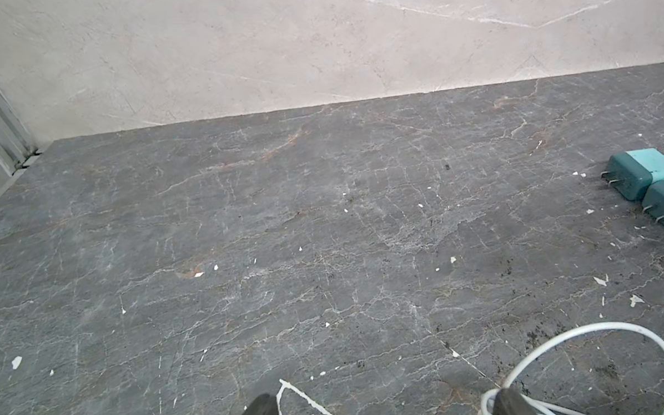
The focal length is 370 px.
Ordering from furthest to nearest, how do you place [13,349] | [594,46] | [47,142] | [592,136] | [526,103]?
1. [47,142]
2. [594,46]
3. [526,103]
4. [592,136]
5. [13,349]

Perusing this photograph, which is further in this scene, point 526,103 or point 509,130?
point 526,103

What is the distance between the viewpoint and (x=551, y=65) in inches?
20.37

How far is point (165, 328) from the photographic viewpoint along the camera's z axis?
0.30 m

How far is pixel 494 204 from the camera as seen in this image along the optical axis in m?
0.33

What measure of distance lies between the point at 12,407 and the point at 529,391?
33.8cm

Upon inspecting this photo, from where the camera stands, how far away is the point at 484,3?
0.47 metres

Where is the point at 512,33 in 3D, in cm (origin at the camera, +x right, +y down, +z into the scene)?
(25.8, -23.2, 49.4)

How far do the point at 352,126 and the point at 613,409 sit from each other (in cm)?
37.6

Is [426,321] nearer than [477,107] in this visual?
Yes

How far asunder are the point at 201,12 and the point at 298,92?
14.8 cm

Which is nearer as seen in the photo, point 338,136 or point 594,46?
point 338,136

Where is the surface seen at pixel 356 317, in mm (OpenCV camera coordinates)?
(20, 76, 277)

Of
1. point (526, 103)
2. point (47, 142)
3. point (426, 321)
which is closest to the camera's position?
point (426, 321)

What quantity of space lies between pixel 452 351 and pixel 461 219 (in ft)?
0.41

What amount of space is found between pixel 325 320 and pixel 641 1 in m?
0.59

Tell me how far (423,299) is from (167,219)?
26.7 centimetres

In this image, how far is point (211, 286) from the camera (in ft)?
1.07

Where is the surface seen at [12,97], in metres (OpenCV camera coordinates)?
(-0.425, -0.139, 0.575)

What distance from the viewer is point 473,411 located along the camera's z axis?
0.21 metres

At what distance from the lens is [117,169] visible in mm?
489

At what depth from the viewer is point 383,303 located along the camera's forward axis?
280 mm

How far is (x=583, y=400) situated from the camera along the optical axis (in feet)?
0.67
